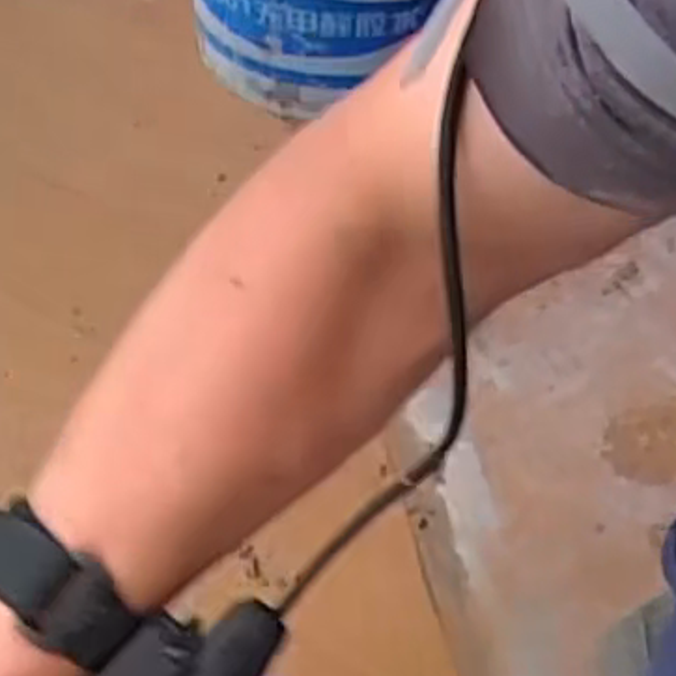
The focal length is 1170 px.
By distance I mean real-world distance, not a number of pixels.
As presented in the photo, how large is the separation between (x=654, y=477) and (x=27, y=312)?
16.45 inches

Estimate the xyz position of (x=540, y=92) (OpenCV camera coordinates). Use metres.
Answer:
(0.048, -0.058, 0.270)

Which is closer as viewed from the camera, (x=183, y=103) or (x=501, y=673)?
(x=501, y=673)

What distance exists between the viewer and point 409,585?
0.645m

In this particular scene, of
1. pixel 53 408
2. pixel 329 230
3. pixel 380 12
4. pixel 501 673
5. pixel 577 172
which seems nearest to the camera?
pixel 577 172

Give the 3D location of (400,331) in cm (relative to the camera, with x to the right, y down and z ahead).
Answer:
(1.9, -0.2, 35.2)

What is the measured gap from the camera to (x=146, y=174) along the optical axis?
89.8cm

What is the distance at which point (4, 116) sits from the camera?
93.2 centimetres

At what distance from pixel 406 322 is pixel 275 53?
2.000 feet

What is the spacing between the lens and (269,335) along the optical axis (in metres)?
0.338

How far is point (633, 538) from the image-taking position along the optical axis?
0.681 m

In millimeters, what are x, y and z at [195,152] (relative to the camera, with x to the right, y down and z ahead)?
(-114, -148, 923)

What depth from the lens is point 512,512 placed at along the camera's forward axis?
0.685m

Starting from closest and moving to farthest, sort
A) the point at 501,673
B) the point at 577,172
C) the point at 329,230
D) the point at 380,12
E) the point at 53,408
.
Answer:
the point at 577,172 → the point at 329,230 → the point at 501,673 → the point at 53,408 → the point at 380,12

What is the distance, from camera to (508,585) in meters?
0.654

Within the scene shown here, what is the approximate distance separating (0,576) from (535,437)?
17.18 inches

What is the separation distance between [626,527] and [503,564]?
81 mm

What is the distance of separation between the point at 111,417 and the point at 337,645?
311 millimetres

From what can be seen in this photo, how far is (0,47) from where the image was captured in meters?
1.002

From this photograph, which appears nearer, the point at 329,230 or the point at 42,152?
the point at 329,230

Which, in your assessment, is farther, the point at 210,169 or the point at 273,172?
the point at 210,169

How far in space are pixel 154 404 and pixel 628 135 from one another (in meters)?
0.155

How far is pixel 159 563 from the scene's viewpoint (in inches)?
13.51
